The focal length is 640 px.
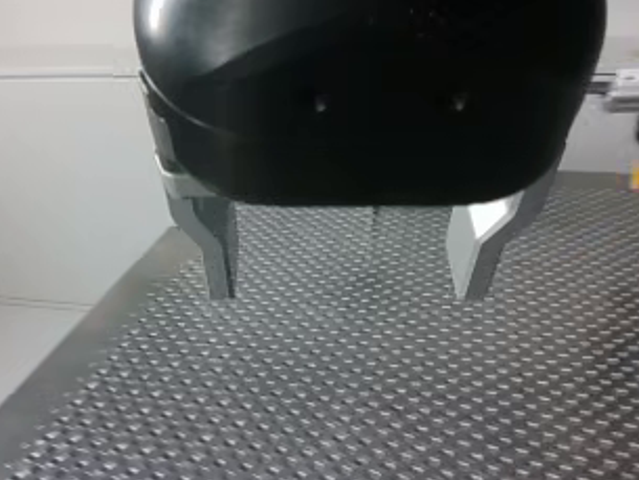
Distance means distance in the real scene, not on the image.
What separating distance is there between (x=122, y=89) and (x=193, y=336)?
3.424 ft

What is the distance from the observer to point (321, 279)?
0.68 metres

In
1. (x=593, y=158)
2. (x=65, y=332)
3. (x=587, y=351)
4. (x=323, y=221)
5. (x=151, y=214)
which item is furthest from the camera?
(x=65, y=332)

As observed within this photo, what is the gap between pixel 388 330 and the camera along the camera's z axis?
597mm

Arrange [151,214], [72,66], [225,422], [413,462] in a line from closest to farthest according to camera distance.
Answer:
[413,462]
[225,422]
[72,66]
[151,214]

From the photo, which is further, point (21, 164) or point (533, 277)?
point (21, 164)

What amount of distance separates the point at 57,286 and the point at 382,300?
1463mm

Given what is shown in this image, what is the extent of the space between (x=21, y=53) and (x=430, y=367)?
5.147 ft

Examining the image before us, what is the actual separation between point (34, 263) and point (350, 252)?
1.39m

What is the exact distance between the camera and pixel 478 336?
1.916 ft

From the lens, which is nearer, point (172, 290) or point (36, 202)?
point (172, 290)

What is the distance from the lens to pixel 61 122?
1.56 meters

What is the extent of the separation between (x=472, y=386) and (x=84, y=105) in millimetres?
1291

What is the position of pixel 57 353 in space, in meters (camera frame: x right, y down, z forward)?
(-0.242, 0.105, 0.580)

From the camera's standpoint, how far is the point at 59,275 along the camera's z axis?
181.7 cm

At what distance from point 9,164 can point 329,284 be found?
1316 millimetres

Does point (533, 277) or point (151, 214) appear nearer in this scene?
point (533, 277)

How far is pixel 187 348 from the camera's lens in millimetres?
579

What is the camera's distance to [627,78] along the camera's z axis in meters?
0.56

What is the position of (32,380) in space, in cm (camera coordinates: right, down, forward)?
(-25.1, 12.3, 54.6)

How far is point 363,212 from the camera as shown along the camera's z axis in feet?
2.71

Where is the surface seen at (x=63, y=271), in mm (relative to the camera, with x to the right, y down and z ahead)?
(-735, 90, 1808)

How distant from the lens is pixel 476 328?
595 mm
